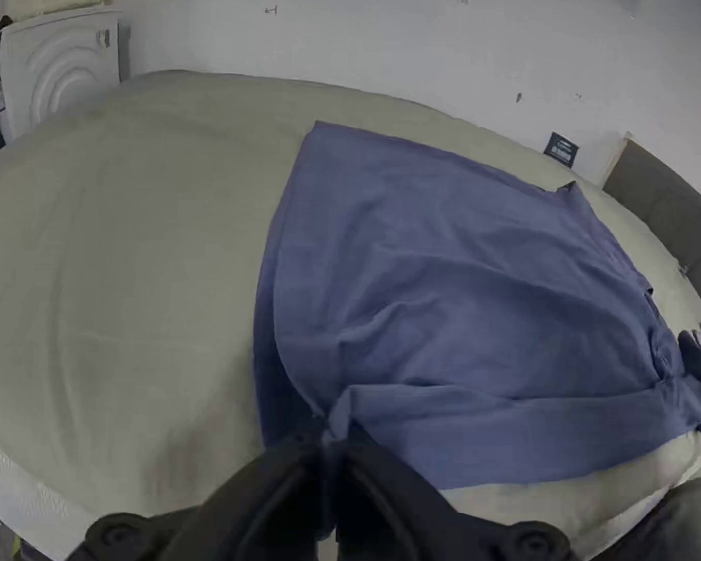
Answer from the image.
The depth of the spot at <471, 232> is 27.5 centimetres.
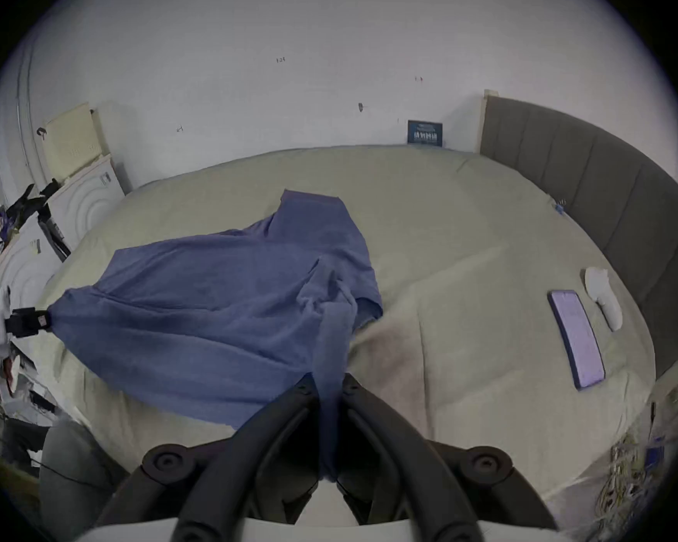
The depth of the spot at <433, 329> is 23.0 centimetres.
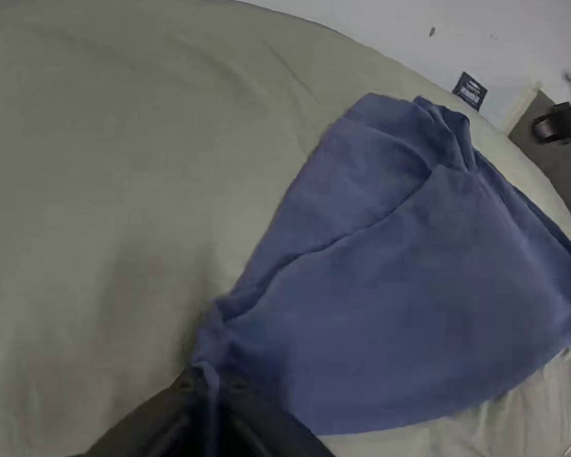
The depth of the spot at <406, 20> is 86.7 centimetres.
